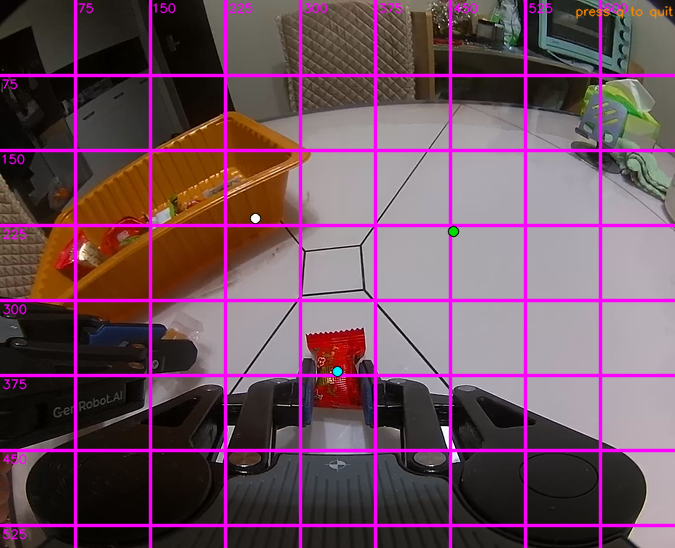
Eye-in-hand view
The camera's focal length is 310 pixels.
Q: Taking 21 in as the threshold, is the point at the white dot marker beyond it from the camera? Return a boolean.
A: false
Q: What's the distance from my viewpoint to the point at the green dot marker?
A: ~9.7 in
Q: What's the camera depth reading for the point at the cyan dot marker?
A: ~5.5 in
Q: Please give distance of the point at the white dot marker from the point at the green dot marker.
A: ~6.5 in
